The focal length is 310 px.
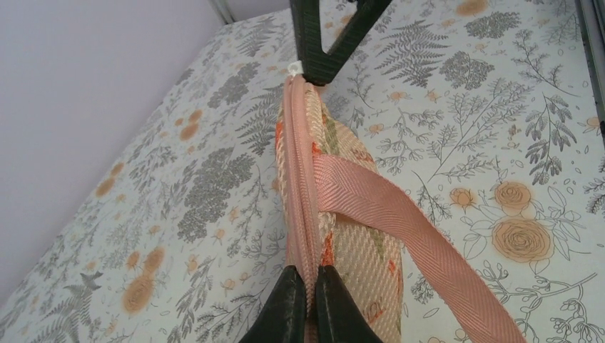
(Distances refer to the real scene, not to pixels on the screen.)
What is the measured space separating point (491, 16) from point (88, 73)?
657 mm

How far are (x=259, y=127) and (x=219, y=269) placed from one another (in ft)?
0.717

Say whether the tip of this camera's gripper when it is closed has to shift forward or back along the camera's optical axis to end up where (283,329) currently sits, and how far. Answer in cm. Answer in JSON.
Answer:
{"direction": "back", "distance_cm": 3.8}

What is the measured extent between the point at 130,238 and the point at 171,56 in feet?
1.464

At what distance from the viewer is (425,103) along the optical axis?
14.44 inches

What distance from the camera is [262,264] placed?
323 millimetres

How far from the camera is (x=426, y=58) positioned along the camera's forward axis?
414 millimetres

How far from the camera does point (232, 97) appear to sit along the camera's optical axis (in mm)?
554

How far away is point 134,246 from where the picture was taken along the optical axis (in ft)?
1.373

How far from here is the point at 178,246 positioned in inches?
15.21

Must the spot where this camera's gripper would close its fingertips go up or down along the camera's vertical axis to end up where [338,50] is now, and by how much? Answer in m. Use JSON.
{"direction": "up", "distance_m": 0.098}

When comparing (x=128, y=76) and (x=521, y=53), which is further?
(x=128, y=76)

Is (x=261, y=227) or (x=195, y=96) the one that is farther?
(x=195, y=96)

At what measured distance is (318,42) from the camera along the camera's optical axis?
16.1 centimetres

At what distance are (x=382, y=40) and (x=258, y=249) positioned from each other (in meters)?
0.364

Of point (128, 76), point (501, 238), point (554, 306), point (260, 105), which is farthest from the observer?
point (128, 76)

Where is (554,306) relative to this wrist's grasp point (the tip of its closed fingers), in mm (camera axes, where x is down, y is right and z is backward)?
(59, 171, -116)

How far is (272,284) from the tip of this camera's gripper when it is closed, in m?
0.226

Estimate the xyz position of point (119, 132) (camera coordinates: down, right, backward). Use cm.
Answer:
(-7.5, -36.4, -60.6)

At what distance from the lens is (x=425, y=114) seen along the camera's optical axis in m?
0.357

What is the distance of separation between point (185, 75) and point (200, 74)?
5.5 centimetres

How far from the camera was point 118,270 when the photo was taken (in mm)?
404

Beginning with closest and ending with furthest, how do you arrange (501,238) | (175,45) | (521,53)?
(501,238) → (521,53) → (175,45)

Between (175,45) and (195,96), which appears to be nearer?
(195,96)

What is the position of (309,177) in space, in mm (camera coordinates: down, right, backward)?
(2, 2, -107)

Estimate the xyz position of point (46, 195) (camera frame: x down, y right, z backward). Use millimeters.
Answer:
(41, -426, -505)

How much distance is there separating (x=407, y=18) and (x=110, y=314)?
0.582 metres
